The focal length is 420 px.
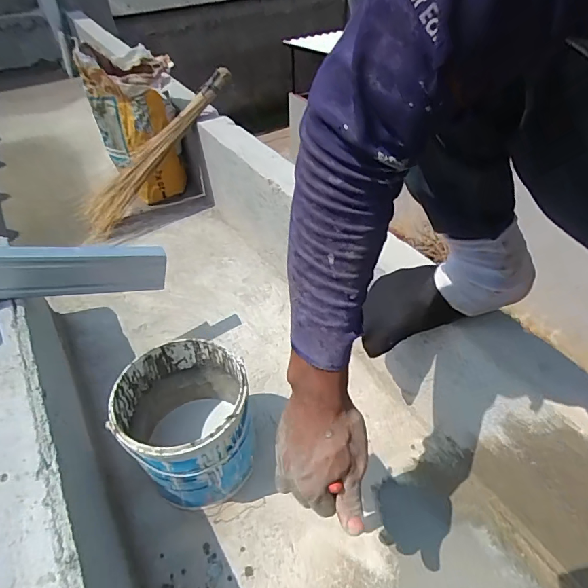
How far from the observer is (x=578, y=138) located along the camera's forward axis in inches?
13.17

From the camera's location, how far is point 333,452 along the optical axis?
37.8 centimetres

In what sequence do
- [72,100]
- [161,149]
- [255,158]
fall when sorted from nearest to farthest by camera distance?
1. [255,158]
2. [161,149]
3. [72,100]

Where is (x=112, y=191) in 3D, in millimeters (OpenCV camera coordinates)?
(-460, -259, 1073)

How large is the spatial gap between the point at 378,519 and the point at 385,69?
0.594 m

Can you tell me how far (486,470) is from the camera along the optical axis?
0.622 m

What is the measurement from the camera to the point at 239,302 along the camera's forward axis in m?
0.942

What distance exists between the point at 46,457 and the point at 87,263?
0.315 meters

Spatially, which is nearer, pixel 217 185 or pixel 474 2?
pixel 474 2

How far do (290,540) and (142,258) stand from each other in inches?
19.63

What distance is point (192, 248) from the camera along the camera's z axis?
1.079 metres

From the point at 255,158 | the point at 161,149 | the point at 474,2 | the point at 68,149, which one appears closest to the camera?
the point at 474,2

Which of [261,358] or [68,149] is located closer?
[261,358]

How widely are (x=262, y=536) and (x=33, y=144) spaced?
152.3cm

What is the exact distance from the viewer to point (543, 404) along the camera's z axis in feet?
1.605

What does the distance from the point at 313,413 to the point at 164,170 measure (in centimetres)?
97.3

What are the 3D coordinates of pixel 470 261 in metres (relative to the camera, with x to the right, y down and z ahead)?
(0.210, -0.039, 0.505)

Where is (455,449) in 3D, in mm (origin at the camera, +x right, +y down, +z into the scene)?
(258, 247, 674)

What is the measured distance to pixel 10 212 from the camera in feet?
3.885

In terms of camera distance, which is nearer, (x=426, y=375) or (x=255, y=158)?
(x=426, y=375)

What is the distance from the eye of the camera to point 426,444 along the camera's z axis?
2.293 feet

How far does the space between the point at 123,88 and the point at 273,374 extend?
2.550ft

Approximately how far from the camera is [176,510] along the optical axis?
2.035 feet
